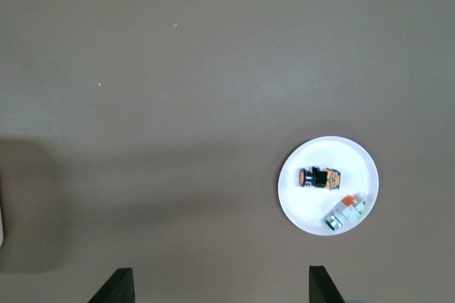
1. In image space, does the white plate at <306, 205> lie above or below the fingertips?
Above
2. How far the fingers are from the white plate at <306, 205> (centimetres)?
About 41.6 centimetres
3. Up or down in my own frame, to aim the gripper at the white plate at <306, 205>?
Down
